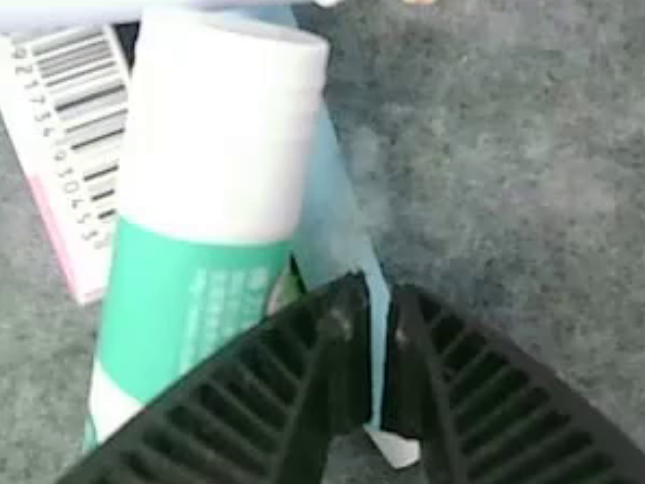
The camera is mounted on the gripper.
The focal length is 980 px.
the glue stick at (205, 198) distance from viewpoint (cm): 10.2
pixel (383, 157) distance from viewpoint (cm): 13.9
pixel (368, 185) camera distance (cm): 13.8
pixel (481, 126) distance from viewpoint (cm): 13.8
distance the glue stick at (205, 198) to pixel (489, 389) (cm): 3.7
